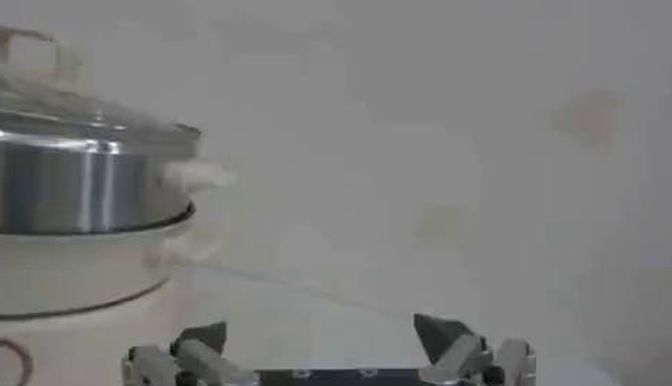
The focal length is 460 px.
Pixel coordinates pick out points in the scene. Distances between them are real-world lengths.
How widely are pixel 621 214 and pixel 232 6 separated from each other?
57.9 centimetres

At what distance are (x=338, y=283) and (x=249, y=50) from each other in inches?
13.78

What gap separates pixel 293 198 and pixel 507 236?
0.963 ft

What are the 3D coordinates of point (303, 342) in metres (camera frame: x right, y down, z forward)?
(-0.038, 0.173, 0.525)

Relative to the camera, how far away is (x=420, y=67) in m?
0.611

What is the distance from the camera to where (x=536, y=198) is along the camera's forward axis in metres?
0.617

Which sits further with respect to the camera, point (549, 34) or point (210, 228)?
point (210, 228)

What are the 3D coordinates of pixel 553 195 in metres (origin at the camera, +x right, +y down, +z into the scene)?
(0.279, 0.004, 0.614)

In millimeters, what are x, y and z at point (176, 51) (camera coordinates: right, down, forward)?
(-233, -205, 664)

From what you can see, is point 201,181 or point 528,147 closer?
point 201,181

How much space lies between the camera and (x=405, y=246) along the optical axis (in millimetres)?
645

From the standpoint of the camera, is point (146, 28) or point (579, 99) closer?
point (579, 99)

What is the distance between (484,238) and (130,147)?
18.82 inches

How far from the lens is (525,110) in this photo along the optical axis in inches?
23.76

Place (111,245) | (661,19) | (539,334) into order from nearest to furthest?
1. (111,245)
2. (661,19)
3. (539,334)

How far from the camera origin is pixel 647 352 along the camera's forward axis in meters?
0.632

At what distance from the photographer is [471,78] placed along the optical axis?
60.6 cm

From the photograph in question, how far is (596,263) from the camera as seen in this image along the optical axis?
622 mm

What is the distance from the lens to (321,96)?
63.2 centimetres

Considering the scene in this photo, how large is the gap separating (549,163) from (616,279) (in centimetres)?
17.8

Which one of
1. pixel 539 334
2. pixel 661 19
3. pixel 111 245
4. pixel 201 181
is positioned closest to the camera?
pixel 111 245

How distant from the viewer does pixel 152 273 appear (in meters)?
0.341

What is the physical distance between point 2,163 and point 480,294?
0.575 m
